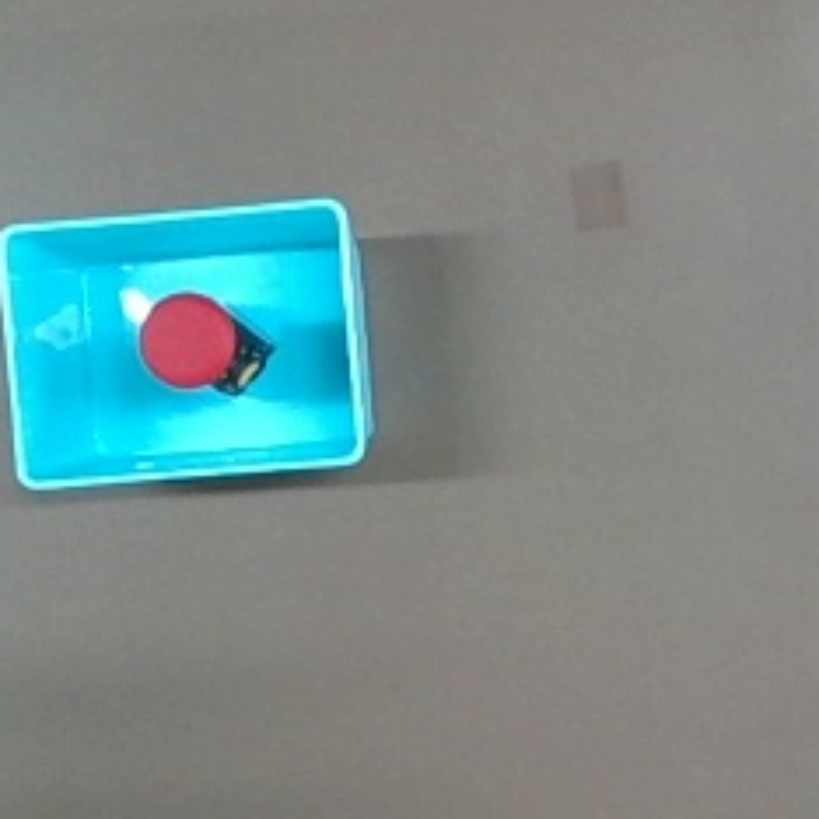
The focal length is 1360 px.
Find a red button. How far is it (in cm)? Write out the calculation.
Pixel: (190, 344)
Edges: (141, 341), (236, 341)
Size in pixels = 236 - 141 = 95 px
Actual size ≈ 3.8 cm
Distance from the camera = focal length · actual size / size in pixels = 1360 · 3.8 / 95 = 54.4 cm
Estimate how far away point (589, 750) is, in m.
0.627
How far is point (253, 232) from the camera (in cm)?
58.4
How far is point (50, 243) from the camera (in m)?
0.573
